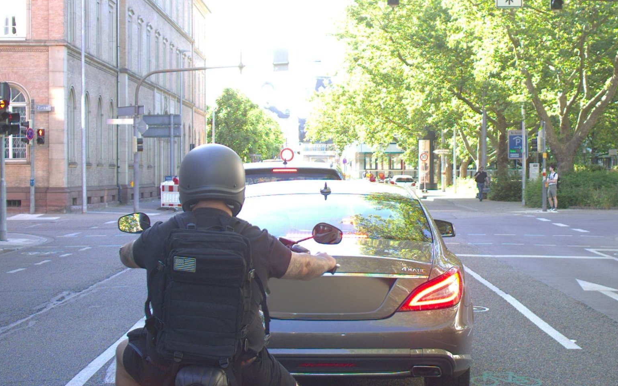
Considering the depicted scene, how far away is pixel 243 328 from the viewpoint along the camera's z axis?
15.7ft

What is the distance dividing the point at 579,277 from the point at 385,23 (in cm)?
5478

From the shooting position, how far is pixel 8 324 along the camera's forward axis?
46.2ft

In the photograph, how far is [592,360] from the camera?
11106 mm

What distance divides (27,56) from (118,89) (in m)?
9.38

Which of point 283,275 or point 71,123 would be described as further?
point 71,123

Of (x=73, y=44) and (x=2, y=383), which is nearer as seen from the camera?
(x=2, y=383)

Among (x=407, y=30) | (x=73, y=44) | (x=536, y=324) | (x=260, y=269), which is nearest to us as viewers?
(x=260, y=269)

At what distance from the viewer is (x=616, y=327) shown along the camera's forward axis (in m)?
13.6

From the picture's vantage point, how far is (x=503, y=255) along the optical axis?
81.9 feet

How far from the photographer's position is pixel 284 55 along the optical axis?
5174 cm

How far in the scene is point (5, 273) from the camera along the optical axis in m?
21.3

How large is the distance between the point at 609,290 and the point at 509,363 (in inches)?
288

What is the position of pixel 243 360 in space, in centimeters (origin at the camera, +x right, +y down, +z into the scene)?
(-23, 59, 492)

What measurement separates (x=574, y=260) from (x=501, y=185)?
164 feet

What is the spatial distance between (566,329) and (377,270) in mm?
5567

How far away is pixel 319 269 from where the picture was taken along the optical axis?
5.45 m

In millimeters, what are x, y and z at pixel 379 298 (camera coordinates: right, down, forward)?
(411, 612, 7999)

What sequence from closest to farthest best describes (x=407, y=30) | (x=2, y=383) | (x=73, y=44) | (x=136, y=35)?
(x=2, y=383) → (x=73, y=44) → (x=136, y=35) → (x=407, y=30)

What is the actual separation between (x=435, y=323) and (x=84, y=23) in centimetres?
4437

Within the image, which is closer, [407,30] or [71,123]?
[71,123]

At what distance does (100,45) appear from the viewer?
54.0 metres

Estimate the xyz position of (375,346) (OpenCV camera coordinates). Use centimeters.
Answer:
(38, 87, 781)
